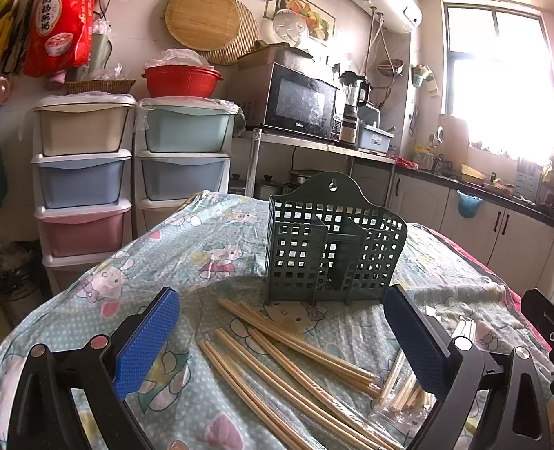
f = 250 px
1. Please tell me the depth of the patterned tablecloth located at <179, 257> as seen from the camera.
37.2 centimetres.
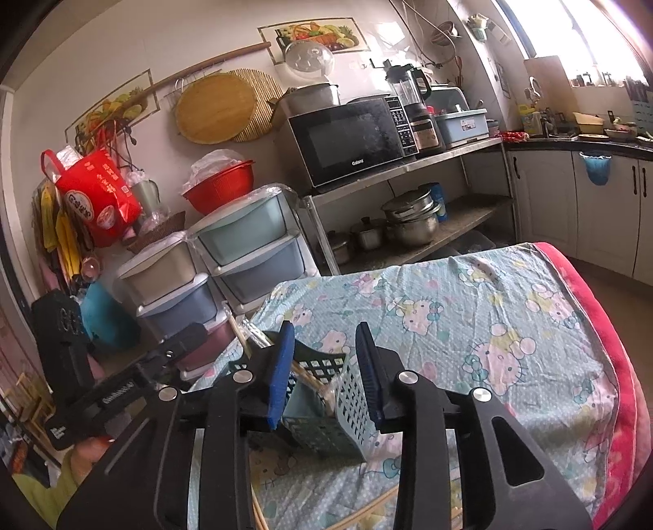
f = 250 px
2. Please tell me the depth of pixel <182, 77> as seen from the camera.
78.2 centimetres.
